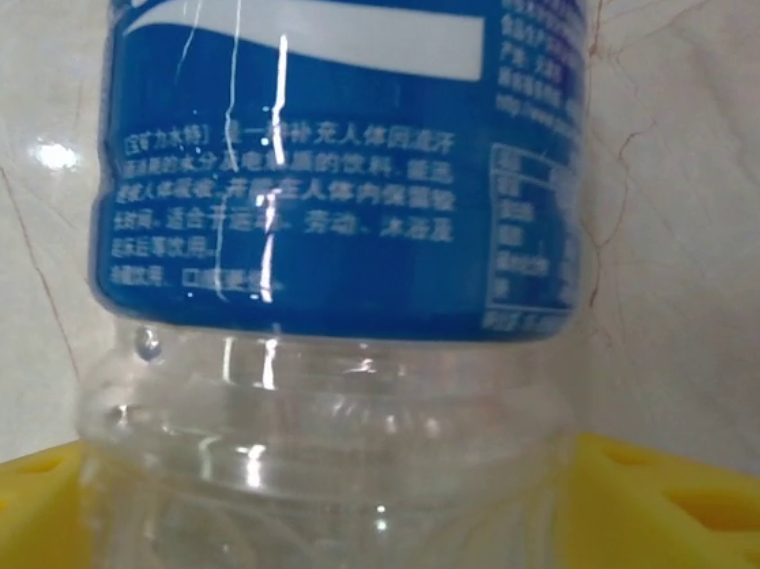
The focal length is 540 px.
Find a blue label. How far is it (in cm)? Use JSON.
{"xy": [343, 116], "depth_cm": 5.9}
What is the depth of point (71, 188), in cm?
11.0
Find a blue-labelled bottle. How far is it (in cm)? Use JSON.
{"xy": [337, 233], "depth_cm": 5.9}
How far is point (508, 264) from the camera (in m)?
0.066
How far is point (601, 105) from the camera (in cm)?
10.6
